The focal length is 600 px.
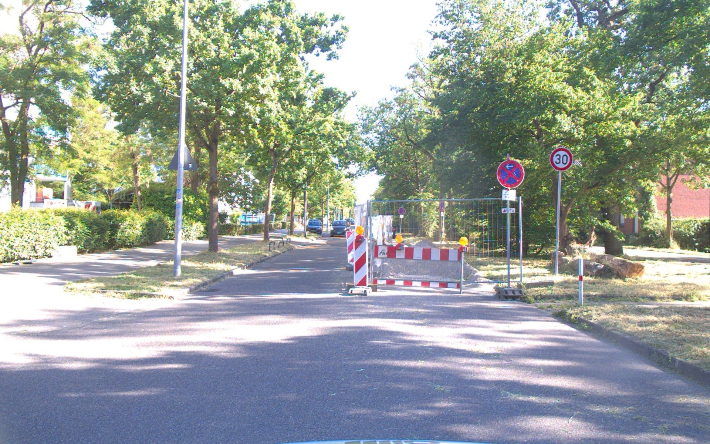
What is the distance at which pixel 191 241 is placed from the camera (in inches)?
1390

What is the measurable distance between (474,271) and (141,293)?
9.25 m

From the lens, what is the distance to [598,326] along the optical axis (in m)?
9.04

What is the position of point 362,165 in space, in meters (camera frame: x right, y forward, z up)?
(0.12, 49.41, 4.20)

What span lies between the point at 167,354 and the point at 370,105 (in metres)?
44.8

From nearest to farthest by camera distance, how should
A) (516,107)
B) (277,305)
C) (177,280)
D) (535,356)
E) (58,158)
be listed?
(535,356), (277,305), (177,280), (516,107), (58,158)

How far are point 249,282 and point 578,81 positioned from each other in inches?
552

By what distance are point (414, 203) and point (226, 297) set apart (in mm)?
45760

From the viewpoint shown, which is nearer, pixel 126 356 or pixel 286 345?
pixel 126 356

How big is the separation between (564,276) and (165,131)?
13550mm

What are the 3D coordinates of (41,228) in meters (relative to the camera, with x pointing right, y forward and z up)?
(-10.06, 18.82, -0.30)

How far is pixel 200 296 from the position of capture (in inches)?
518

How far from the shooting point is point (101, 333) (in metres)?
8.78

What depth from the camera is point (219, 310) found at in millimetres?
10782

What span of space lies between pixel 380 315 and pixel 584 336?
10.5 ft

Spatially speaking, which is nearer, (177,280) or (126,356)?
(126,356)

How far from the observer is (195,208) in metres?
37.9

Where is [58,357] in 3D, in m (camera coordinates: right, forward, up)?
(-3.56, 7.02, -1.56)

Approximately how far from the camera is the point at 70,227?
69.0 feet

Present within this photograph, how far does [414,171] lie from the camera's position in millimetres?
55105

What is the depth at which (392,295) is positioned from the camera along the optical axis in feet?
42.0

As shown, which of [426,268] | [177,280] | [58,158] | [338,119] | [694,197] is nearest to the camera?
[177,280]

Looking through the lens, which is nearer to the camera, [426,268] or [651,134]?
[426,268]
